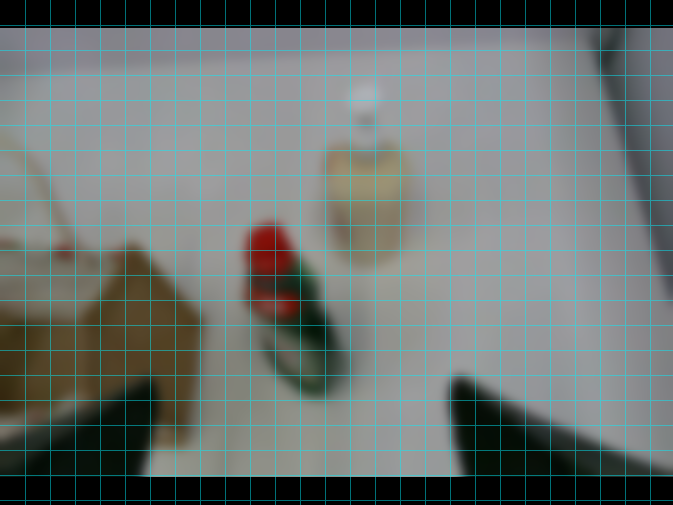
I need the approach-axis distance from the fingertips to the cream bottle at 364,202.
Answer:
10.4 inches
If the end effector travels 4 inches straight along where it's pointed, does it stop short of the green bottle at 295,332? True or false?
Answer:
true
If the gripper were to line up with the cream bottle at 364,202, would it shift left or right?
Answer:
right
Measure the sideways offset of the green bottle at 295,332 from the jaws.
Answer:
0.3 inches left
